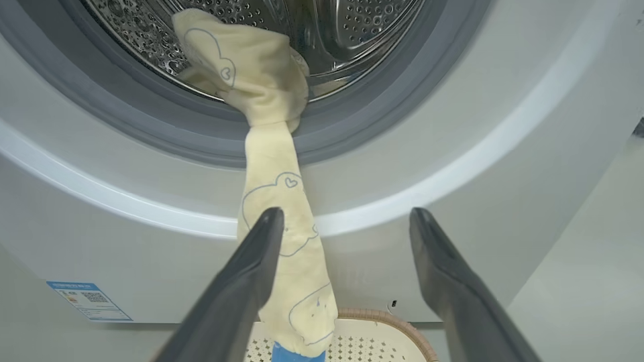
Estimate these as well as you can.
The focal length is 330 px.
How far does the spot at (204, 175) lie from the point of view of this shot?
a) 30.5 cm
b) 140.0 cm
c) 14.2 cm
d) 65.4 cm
a
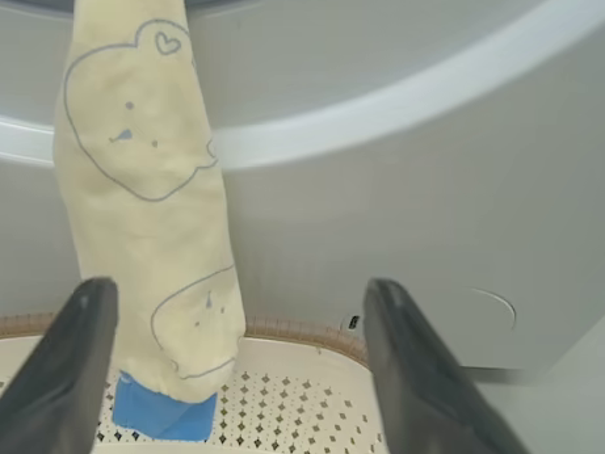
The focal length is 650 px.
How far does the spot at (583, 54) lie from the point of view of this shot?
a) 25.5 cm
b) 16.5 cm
a
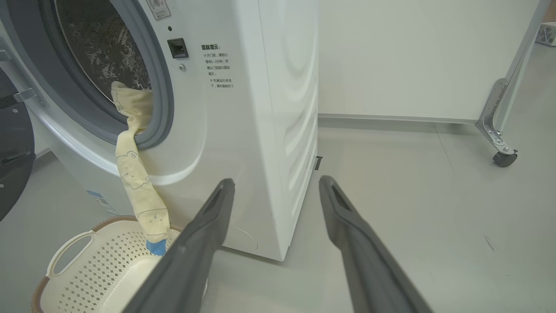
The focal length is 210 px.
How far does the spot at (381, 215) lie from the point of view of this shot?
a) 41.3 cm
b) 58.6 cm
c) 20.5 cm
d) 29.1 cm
b
